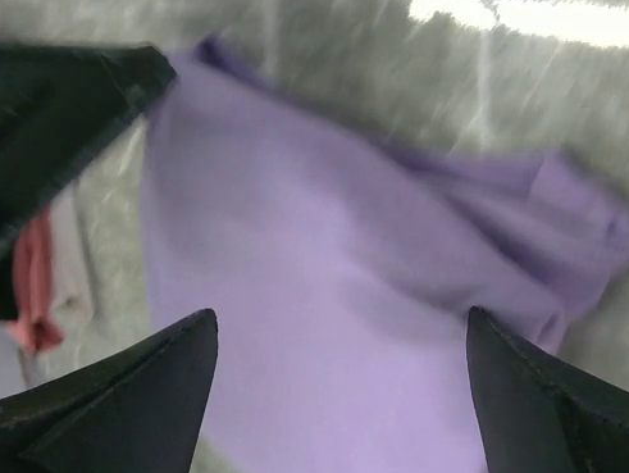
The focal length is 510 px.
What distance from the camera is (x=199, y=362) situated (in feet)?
0.434

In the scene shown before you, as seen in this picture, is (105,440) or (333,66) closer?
(105,440)

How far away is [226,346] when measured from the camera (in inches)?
11.15

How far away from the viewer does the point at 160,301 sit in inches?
12.22

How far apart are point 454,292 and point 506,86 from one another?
73 mm

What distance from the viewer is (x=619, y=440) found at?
5.7 cm

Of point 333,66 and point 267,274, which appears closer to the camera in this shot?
point 333,66

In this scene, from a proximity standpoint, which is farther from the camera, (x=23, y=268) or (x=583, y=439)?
(x=23, y=268)

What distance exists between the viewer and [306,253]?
216mm

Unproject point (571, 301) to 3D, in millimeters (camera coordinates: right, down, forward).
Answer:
(84, 21, 156)

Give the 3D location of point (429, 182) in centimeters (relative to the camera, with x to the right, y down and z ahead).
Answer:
(4.3, -2.0, 18.4)

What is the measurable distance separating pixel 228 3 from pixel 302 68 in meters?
0.057

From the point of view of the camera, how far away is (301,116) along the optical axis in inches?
8.11

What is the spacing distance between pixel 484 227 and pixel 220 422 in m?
0.216

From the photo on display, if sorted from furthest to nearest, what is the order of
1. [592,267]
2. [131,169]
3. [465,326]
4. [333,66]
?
[131,169] → [333,66] → [465,326] → [592,267]

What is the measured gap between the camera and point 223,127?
0.761 ft

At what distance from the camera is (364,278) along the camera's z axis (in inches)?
7.82

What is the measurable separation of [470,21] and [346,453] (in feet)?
0.644

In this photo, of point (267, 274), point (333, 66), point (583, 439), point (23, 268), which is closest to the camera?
point (583, 439)

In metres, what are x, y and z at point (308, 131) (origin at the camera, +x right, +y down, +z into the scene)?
(-0.002, -0.041, 0.203)

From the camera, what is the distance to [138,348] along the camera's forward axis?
0.113m

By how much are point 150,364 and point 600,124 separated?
0.146 meters

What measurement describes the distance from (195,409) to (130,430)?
37 millimetres
